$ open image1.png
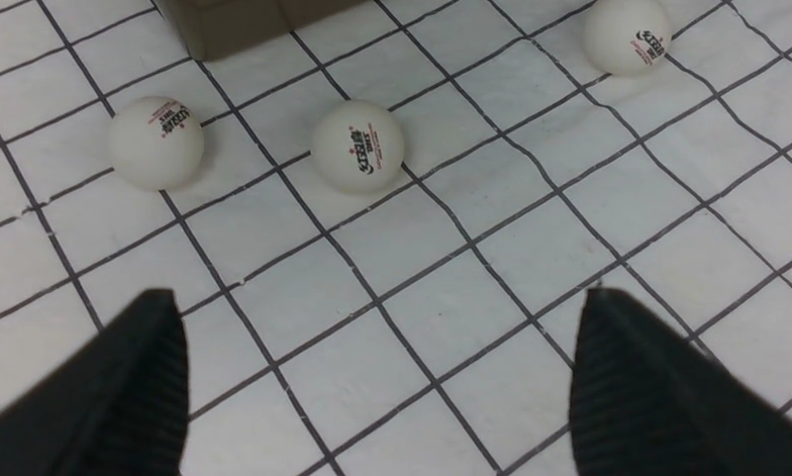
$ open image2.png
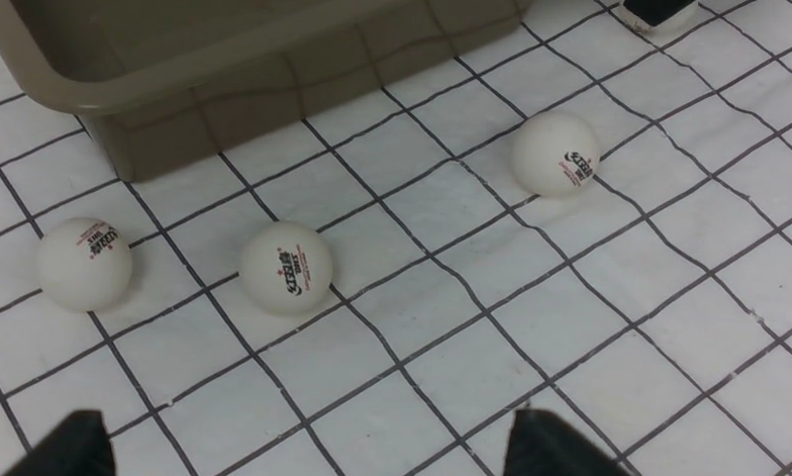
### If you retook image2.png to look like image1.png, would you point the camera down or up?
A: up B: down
B

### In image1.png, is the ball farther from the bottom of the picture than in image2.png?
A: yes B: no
A

